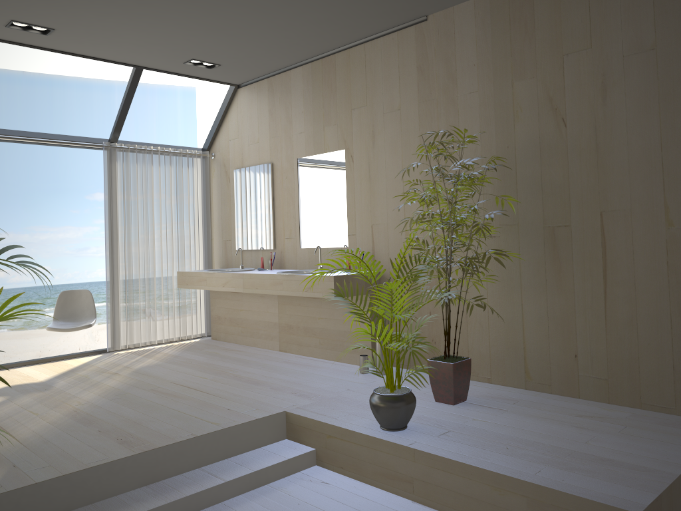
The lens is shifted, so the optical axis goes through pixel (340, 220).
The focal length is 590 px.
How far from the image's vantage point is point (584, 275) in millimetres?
3678

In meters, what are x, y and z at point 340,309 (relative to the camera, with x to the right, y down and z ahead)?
(0.00, 0.76, 5.04)

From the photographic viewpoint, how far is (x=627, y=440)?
293 centimetres

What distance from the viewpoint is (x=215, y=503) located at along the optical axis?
297 cm

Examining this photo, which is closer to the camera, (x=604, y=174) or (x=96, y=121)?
(x=604, y=174)

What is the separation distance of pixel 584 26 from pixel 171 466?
3.52 meters

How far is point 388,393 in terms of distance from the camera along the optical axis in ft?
10.5

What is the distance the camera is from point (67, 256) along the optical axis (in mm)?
15031

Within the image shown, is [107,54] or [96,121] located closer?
[107,54]

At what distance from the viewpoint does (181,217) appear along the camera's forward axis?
21.0 feet

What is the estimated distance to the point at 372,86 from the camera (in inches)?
195

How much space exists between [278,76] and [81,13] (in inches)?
80.0

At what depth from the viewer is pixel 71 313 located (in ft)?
17.6

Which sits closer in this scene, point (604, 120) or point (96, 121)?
point (604, 120)

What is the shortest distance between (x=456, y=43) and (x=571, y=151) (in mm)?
1229

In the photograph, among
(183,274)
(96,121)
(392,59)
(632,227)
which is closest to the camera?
(632,227)

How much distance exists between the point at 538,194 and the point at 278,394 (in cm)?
222

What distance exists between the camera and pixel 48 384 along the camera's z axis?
4.57m

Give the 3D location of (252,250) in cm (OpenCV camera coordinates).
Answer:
(-93, 32, 618)

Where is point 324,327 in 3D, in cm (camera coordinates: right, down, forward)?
(-14, 94, 519)

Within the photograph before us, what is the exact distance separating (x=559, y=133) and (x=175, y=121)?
1417 centimetres

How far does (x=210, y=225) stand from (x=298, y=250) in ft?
4.77

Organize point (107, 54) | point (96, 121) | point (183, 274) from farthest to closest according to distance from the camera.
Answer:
1. point (96, 121)
2. point (183, 274)
3. point (107, 54)
